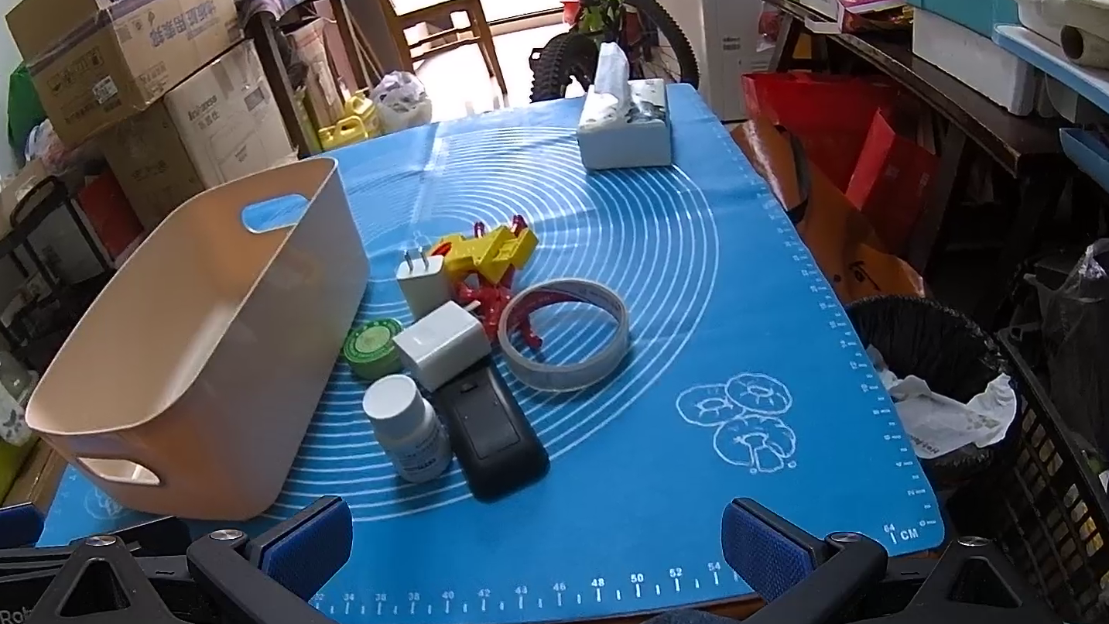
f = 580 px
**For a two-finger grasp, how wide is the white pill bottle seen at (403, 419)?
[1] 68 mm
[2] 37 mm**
2

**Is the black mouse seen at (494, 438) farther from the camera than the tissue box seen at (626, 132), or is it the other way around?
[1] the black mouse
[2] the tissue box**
2

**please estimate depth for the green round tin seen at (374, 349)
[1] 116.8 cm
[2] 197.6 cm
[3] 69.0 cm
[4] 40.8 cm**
4

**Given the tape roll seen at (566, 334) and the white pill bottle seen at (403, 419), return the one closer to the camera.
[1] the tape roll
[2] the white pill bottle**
2

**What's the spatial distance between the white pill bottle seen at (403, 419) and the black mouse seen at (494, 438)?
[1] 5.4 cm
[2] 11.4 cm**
1

